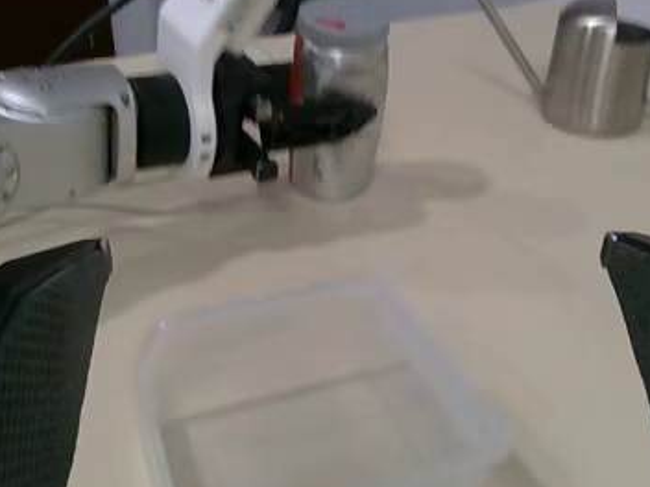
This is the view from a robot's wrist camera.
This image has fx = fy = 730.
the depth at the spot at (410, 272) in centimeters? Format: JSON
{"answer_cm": 38.3}
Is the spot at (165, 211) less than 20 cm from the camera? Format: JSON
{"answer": false}
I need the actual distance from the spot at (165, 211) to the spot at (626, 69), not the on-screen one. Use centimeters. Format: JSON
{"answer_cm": 34.2}
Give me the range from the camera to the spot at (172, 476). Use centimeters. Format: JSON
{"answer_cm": 26.5}
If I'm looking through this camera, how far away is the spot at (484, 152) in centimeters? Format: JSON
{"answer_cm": 51.5}
